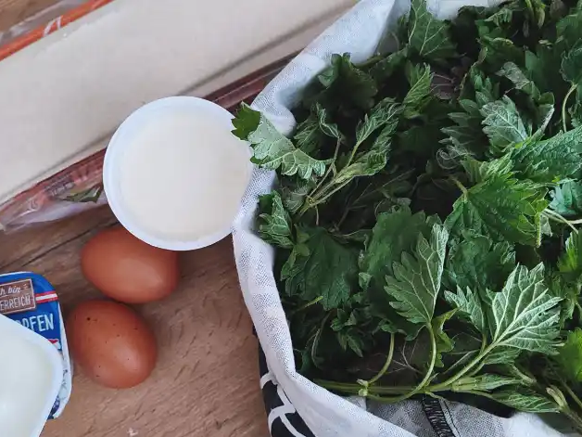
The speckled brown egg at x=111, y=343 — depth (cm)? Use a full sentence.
The depth of the speckled brown egg at x=111, y=343 is 59.5 centimetres.
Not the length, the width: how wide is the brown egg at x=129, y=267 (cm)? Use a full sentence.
From the image, the width of the brown egg at x=129, y=267 is estimated at 3.6 centimetres.
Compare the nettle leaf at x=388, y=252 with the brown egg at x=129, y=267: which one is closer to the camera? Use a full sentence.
In the comparison between the nettle leaf at x=388, y=252 and the brown egg at x=129, y=267, the closer to the camera is the nettle leaf.
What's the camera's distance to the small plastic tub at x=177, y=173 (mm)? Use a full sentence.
The distance from the camera to the small plastic tub at x=177, y=173 is 578 millimetres.
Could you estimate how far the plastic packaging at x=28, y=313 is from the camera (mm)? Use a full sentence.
The plastic packaging at x=28, y=313 has a depth from the camera of 601 millimetres.
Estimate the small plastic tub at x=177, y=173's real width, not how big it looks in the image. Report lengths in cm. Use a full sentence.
The small plastic tub at x=177, y=173 is roughly 8.4 centimetres across.
